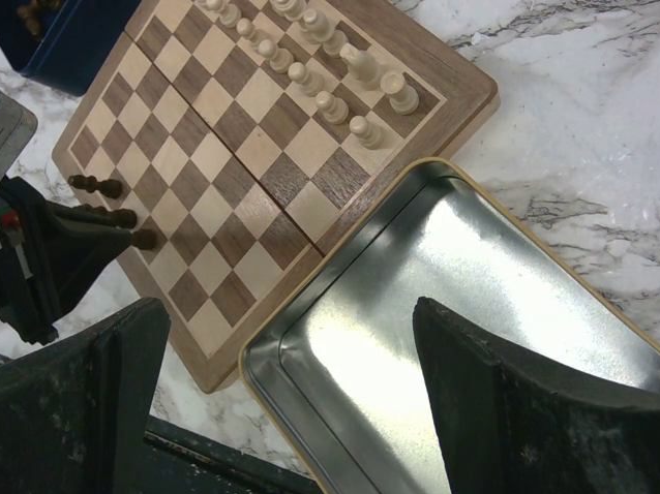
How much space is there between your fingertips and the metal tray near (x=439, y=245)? 163 mm.
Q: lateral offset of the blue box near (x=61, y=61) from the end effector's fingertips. 219 mm to the left or so.
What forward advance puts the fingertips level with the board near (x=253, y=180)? About 165 mm, forward only.
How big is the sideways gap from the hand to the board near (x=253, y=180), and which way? 30 mm to the left.
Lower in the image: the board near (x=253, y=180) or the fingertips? The fingertips are lower in the image.
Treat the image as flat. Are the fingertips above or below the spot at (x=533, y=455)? The fingertips appear above the spot at (x=533, y=455) in the image.
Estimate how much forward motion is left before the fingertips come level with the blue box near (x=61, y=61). About 319 mm.
